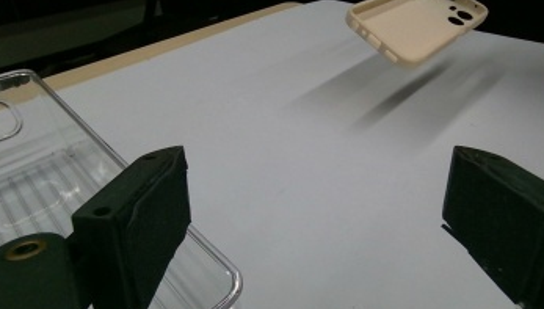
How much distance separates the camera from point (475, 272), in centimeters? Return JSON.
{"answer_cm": 19.7}
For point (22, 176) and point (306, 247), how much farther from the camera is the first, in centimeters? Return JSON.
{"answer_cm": 6.6}
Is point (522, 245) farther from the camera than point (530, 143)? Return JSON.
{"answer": false}
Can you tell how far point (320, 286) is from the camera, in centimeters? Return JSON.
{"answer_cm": 19.6}
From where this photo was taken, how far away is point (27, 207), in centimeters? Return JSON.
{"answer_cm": 25.7}
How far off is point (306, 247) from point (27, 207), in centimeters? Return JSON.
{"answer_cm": 20.5}
